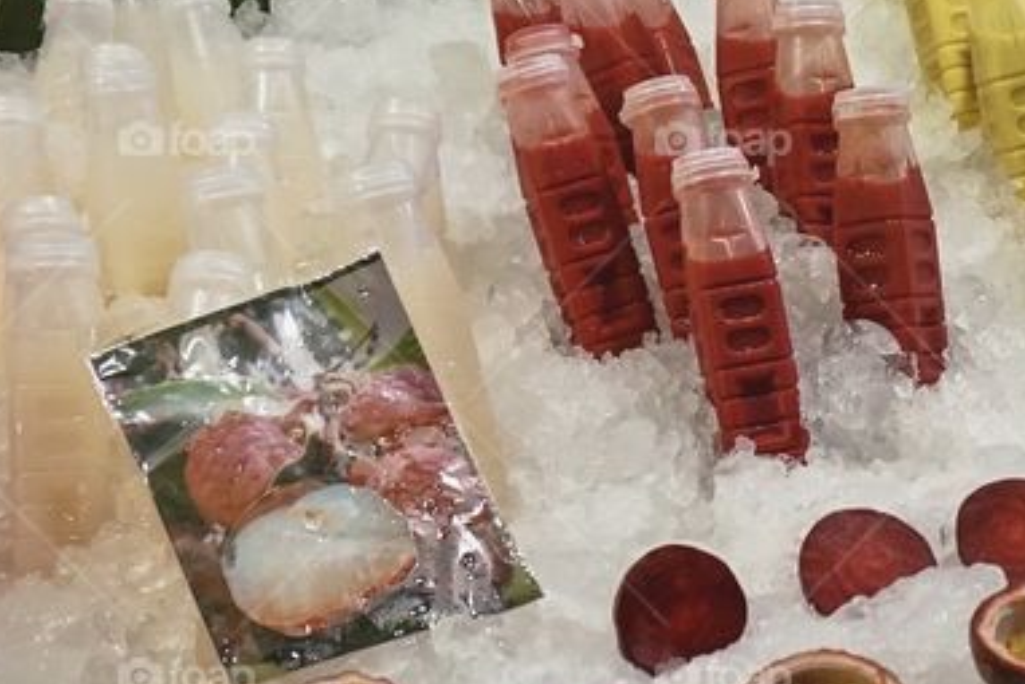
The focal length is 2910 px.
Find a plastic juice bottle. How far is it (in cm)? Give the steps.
Position in the image: (739, 309)
Edges: (704, 148), (768, 454)
Apparent size = √((768 - 704)² + (454 - 148)²) = 313 px
Actual size ≈ 12.7 cm
Depth = focal length × actual size / apparent size = 2910 × 12.7 / 313 = 118.1 cm
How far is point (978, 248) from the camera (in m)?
1.33
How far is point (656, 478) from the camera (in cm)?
120.6
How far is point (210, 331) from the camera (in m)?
1.11
